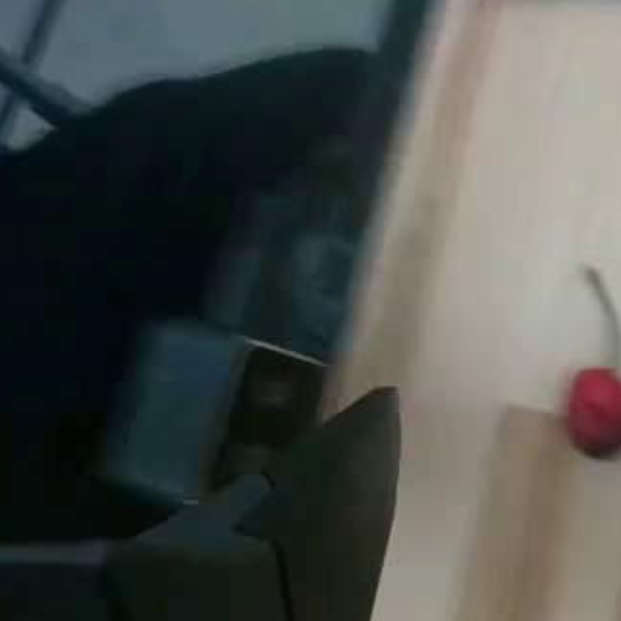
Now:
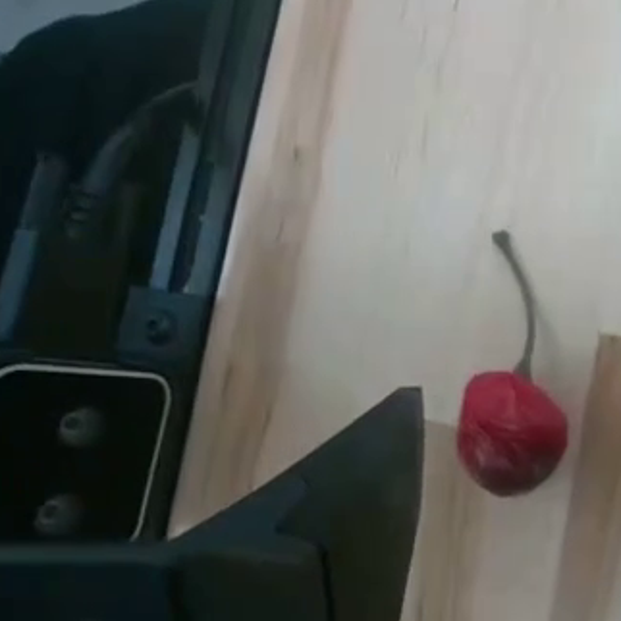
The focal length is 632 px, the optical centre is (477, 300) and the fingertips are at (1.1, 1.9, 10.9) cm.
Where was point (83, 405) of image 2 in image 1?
[277, 376]
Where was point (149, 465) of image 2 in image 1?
[307, 422]
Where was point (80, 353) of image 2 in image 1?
[279, 340]
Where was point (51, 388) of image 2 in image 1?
[269, 362]
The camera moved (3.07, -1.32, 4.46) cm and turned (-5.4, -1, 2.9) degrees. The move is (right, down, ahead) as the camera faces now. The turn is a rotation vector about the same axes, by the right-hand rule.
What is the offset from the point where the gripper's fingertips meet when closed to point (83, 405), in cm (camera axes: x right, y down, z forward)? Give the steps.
In image 1: (277, 376)
Lens distortion: small
Corrected for the turn = (277, 376) rotated by (5.4, 1, -2.9) degrees = (293, 325)
Disparity in x = 293 − 83 = 210 px
Pixels from centre = 293 − 477 = -184 px
Depth = (focal length × move right − pixels from centre × move ahead) / disparity = (632 × 3.07 − (-184) × 4.46) / 210 = (1940.24 − (-820.64)) / 210 = 2760.88 / 210 = 13.1 cm
Right of the camera = (x − centre x) × depth / focal length = (83 − 477) × 13.1 / 632 = -8.2 cm
Down from the camera = (y − centre y) × depth / focal length = (405 − 300) × 13.1 / 632 = 2.2 cm
From the fingertips = (right, down, depth) − fingertips = (-8.2, 2.2, 13.1) − (1.1, 1.9, 10.9) = (-9.3, 0.3, 2.2) cm
Would the fingertips close on that exact spot? no
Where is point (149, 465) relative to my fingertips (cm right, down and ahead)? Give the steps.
In image 1: (307, 422)
Lens distortion: small
Corrected for the turn = (307, 422) rotated by (5.4, 1, -2.9) degrees = (326, 369)
Disparity in x = 326 − 149 = 177 px
Pixels from centre = 326 − 477 = -151 px
Depth = (focal length × move right − pixels from centre × move ahead) / disparity = (632 × 3.07 − (-151) × 4.46) / 177 = (1940.24 − (-673.46)) / 177 = 2613.7 / 177 = 14.8 cm
Right of the camera = (x − centre x) × depth / focal length = (149 − 477) × 14.8 / 632 = -7.7 cm
Down from the camera = (y − centre y) × depth / focal length = (465 − 300) × 14.8 / 632 = 3.9 cm
From the fingertips = (right, down, depth) − fingertips = (-7.7, 3.9, 14.8) − (1.1, 1.9, 10.9) = (-8.8, 2.0, 3.9) cm
Would the fingertips close on that exact spot? no
